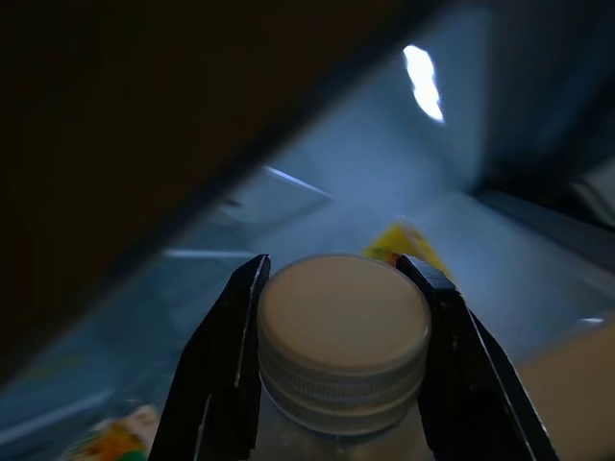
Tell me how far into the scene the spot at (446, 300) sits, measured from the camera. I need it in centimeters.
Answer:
Somewhere near 7.6 cm.
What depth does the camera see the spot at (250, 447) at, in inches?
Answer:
3.0 in.
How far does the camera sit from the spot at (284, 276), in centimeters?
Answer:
Depth: 8.3 cm.
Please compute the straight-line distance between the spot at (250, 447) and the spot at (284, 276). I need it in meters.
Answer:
0.034 m
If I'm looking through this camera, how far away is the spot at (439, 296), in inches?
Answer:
The depth is 3.0 in.
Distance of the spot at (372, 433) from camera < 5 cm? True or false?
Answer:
False
